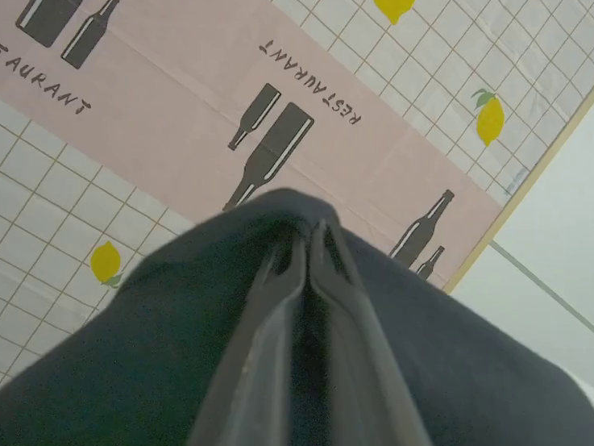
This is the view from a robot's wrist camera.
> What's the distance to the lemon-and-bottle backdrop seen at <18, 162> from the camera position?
51 centimeters
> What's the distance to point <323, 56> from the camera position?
54 centimeters
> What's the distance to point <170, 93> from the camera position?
52 centimeters
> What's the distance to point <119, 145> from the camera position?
53 centimeters
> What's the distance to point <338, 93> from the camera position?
56 centimeters
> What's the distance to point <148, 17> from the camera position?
49 centimeters
